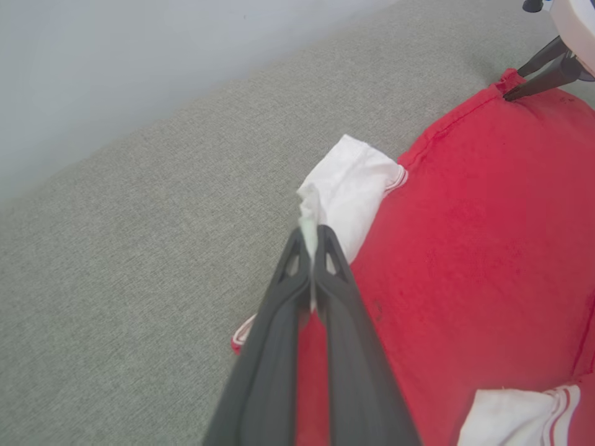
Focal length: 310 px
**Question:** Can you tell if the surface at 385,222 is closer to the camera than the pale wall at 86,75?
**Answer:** yes

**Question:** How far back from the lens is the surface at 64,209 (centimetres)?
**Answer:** approx. 27.9 centimetres

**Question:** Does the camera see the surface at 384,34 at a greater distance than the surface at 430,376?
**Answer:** yes

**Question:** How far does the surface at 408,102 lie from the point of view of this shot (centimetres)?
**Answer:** approx. 31.2 centimetres

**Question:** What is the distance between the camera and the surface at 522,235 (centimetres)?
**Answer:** approx. 23.7 centimetres

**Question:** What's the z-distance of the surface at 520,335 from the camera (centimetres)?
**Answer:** approx. 20.6 centimetres

